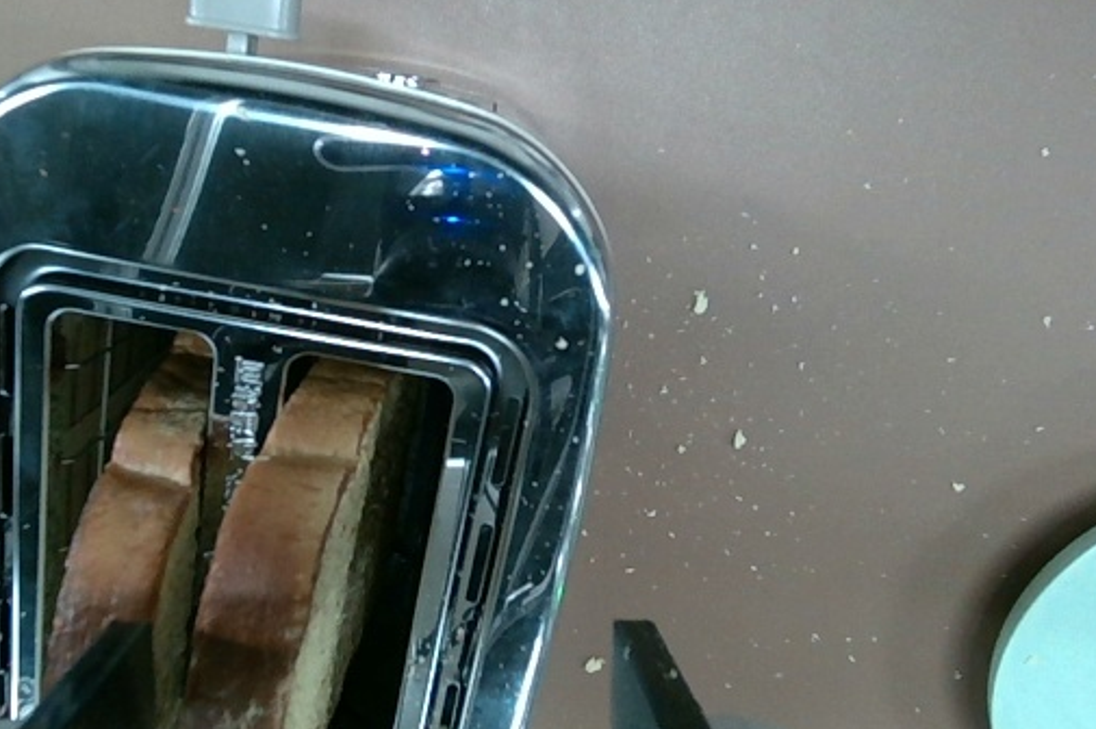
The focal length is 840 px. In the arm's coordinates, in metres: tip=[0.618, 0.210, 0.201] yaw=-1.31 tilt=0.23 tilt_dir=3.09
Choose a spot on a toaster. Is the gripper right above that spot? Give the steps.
Toaster: at (291, 213)
Going straight down, the gripper lands at: (404, 540)
Gap right in the picture ~ -0.018 m
Gap up in the picture ~ 0.080 m
Picture right, in the arm's axes = (cos(yaw), sin(yaw)) = (cos(-1.31), sin(-1.31)) = (0.258, -0.966)
Picture up, in the arm's axes = (-sin(yaw), cos(yaw)) = (0.966, 0.258)
Move = gap right * picture right + gap up * picture up = -0.018 * (0.258, -0.966) + 0.080 * (0.966, 0.258) = (0.073, 0.038) m
Target = tip + move = (0.618, 0.210) + (0.073, 0.038) = (0.691, 0.248) m
Distance to move = sqrt(0.073**2 + 0.038**2) = 0.082 m
Lined up (within 0.02 m)? 0.082 >= 0.02, so no
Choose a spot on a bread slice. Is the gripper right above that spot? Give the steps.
Bread slice: at (129, 571)
Going straight down, the gripper lands at: (404, 540)
Gap right in the picture ~ -0.045 m
Gap up in the picture ~ 0.020 m, ignoring height (the point only appears below the landing spot because of the viewpoint)
Picture right, in the arm's axes = (cos(yaw), sin(yaw)) = (cos(-1.31), sin(-1.31)) = (0.258, -0.966)
Picture up, in the arm's axes = (-sin(yaw), cos(yaw)) = (0.966, 0.258)
Move = gap right * picture right + gap up * picture up = -0.045 * (0.258, -0.966) + 0.020 * (0.966, 0.258) = (0.008, 0.049) m
Target = tip + move = (0.618, 0.210) + (0.008, 0.049) = (0.626, 0.259) m
Distance to move = sqrt(0.008**2 + 0.049**2) = 0.050 m
Lined up (within 0.02 m)? 0.050 >= 0.02, so no
